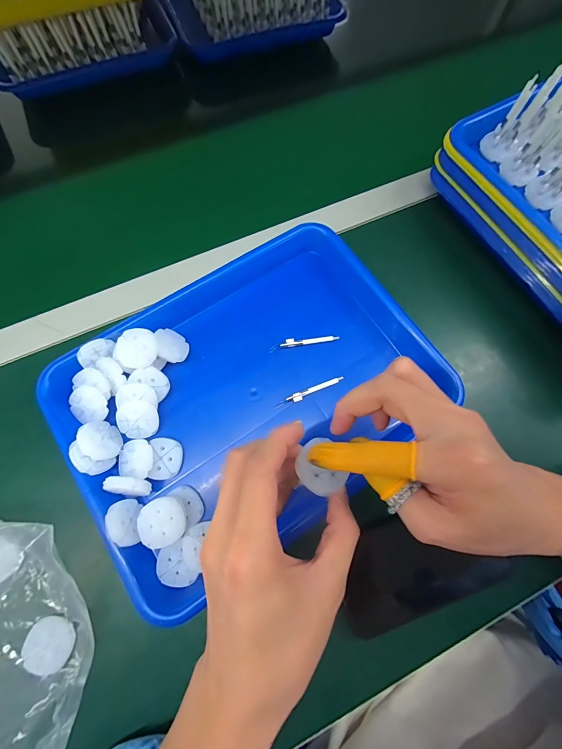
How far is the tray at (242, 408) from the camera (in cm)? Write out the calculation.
Edge pixels: (91, 516), (382, 284)
True size ~ 34.9 cm
Apparent size = sqrt((382 - 91)**2 + (516 - 284)**2) = 372 px
Focal length ~ 320 px
Distance = focal length * true size / apparent size = 320 * 34.9 / 372 = 30.0 cm
